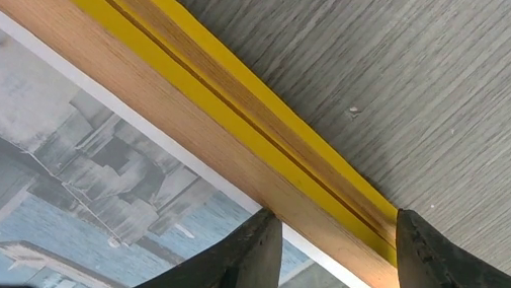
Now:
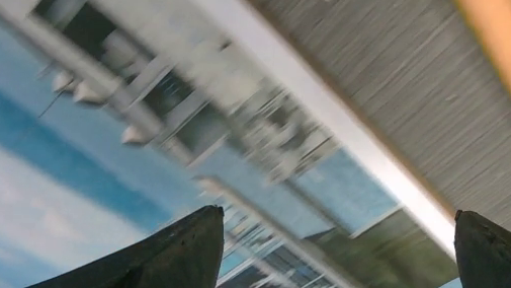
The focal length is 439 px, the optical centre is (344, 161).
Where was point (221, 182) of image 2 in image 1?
[40, 247]
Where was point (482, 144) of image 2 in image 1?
[418, 177]
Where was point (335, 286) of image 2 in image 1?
out of view
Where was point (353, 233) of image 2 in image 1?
out of view
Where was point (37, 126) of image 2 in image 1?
out of view
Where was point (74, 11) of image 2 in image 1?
out of view
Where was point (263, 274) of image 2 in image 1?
out of view
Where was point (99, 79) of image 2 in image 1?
out of view
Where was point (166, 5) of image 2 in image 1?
out of view
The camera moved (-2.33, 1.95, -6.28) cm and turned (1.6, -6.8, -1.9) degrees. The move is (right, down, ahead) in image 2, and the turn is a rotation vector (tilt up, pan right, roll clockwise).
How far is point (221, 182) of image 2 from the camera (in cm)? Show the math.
Match in image 1: (40, 247)
Lens distortion: small
Without the rotation = (40, 247) rotated by (-1.6, 6.8, 1.9) degrees = (108, 245)
Parallax in x = 108 − 221 = -113 px
Pixels from centre = 108 − 344 = -236 px
Depth = (focal length × move right − pixels from centre × move ahead) ÷ parallax = (439 × (-2.33) − (-236) × (-6.28)) ÷ (-113) = (-1022.87 − 1482.08) ÷ (-113) = -2504.95 ÷ (-113) = 22.2 cm
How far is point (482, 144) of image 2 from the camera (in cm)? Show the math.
Match in image 1: (418, 177)
Lens distortion: small
Without the rotation = (418, 177) rotated by (-1.6, 6.8, 1.9) degrees = (472, 193)
Parallax in y = 193 − 144 = 49 px
Pixels from centre = 193 − 161 = 32 px
Depth = (focal length × move down − pixels from centre × move ahead) ÷ parallax = (439 × 1.95 − 32 × (-6.28)) ÷ 49 = (856.05 − (-200.96)) ÷ 49 = 1057.01 ÷ 49 = 21.6 cm
